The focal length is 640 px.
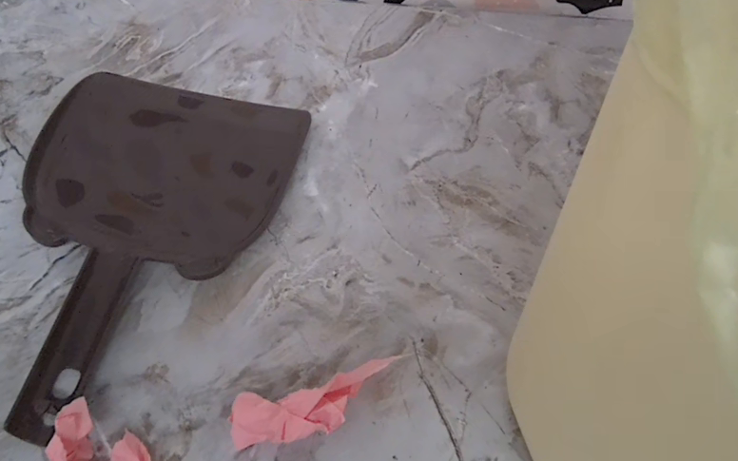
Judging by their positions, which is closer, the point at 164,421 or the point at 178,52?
the point at 164,421

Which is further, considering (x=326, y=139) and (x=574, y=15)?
(x=574, y=15)

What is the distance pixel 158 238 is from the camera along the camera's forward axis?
372 millimetres

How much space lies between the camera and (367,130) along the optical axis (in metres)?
0.446

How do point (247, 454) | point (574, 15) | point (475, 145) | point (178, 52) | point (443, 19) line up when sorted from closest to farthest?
1. point (247, 454)
2. point (475, 145)
3. point (178, 52)
4. point (443, 19)
5. point (574, 15)

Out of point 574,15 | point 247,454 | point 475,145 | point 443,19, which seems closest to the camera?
point 247,454

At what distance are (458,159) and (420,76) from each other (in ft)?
0.260

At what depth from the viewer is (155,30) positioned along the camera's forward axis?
49.3 cm

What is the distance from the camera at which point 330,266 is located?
1.245 feet

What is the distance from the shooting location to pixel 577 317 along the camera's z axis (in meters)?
0.242

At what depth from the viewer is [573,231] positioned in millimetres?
238

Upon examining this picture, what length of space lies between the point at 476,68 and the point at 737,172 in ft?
1.249

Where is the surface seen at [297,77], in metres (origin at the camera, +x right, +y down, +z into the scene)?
(-0.054, -0.104, 0.473)

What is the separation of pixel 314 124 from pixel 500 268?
159 mm

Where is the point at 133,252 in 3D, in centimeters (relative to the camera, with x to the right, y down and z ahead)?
(-13.6, 1.3, 36.4)

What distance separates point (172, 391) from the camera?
330 mm

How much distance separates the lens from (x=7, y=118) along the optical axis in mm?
430

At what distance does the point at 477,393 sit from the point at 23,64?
15.25 inches

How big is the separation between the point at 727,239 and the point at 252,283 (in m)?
0.282

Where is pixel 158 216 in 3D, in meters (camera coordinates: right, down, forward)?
(-0.127, -0.007, 0.380)

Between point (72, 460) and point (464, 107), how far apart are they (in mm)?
323

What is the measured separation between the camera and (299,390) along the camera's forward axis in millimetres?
310

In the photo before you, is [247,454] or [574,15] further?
[574,15]
